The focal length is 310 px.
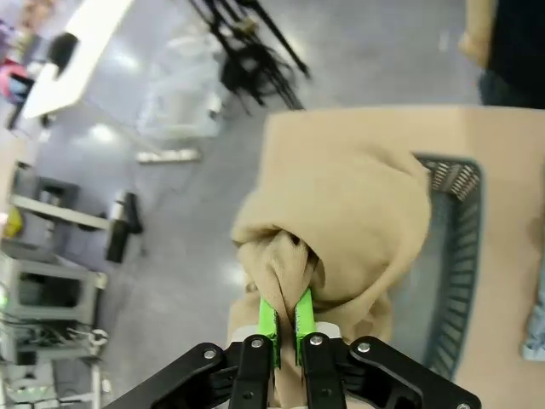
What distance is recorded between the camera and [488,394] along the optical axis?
330mm

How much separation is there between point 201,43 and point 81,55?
38.17 inches

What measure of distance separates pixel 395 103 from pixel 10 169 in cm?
199.5

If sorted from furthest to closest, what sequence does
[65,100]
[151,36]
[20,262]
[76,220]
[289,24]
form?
[151,36]
[289,24]
[76,220]
[20,262]
[65,100]

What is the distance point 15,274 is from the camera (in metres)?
1.274

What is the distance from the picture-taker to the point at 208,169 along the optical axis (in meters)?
1.747

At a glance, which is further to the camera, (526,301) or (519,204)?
(519,204)

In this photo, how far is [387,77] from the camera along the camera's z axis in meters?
1.445

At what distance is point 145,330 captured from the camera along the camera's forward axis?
1631 millimetres

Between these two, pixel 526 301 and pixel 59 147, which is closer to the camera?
pixel 526 301

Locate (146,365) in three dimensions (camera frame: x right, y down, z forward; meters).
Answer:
(-0.742, 0.954, 1.570)

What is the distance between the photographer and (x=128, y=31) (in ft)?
8.483

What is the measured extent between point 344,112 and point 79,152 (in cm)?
266.9

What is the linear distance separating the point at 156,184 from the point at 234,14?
1.228 meters

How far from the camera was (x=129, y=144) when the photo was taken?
209.9 centimetres

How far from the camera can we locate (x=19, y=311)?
1.251 meters

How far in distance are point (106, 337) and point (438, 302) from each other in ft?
6.563

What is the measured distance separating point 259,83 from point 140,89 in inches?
42.13

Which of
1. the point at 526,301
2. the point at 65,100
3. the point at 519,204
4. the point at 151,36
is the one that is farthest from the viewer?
the point at 151,36

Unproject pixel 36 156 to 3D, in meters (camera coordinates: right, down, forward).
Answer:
(-2.784, -0.577, 2.886)

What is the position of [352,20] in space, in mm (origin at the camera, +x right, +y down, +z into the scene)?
(490, -1114, 1605)

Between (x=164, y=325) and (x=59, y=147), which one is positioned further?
(x=59, y=147)

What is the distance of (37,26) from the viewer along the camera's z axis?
4.102 meters
